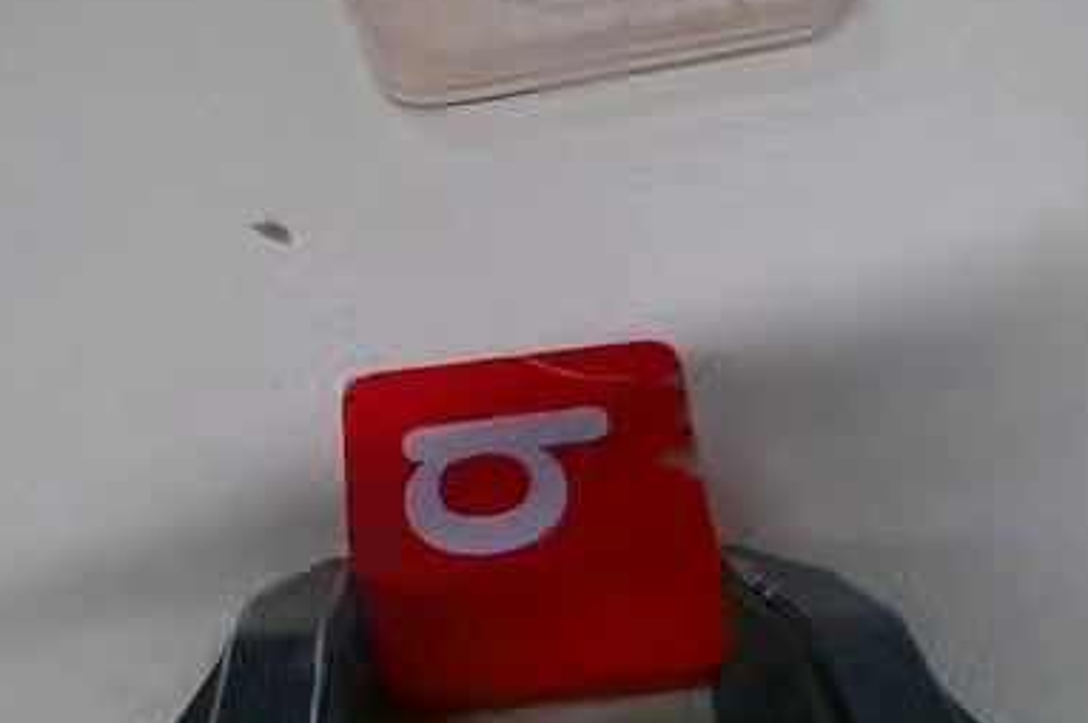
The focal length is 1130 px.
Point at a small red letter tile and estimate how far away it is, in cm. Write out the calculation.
Location: (525, 496)
Endpoints: (351, 549), (707, 508)
Span in pixels = sqrt((707 - 351)^2 + (549 - 508)^2) = 358 px
Physical span: about 3.0 cm
Distance = focal length * physical span / span in pixels = 1130 * 3.0 / 358 = 9.5 cm
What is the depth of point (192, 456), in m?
0.109
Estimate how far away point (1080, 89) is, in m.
0.126
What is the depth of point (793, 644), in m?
0.076
